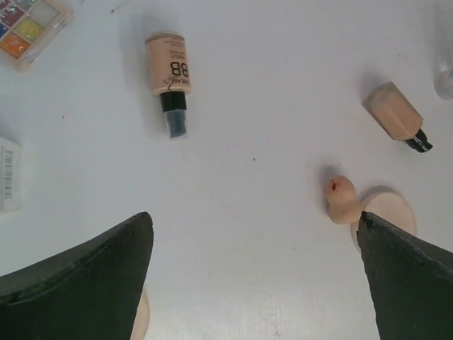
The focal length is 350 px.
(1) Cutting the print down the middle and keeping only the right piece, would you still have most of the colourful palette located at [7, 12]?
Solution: No
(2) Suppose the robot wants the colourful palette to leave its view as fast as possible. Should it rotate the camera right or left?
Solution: Right
